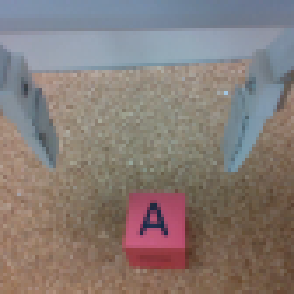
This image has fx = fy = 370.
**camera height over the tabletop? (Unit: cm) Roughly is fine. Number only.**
23

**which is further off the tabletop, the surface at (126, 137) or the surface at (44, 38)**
surface at (44, 38)

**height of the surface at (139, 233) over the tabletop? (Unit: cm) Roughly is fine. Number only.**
3

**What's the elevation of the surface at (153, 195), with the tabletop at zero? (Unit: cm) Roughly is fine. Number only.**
3

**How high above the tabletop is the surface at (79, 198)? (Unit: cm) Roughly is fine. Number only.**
0

